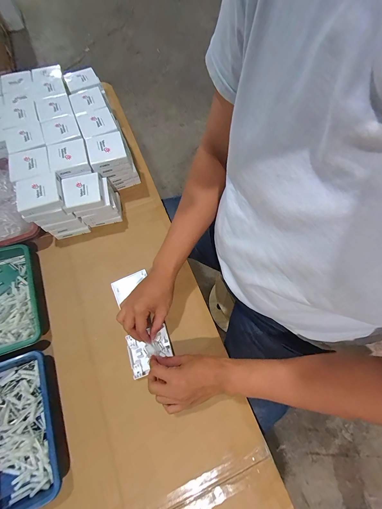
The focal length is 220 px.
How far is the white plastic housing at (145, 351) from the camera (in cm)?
46.4
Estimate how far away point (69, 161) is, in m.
0.513
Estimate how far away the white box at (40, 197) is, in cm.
48.9
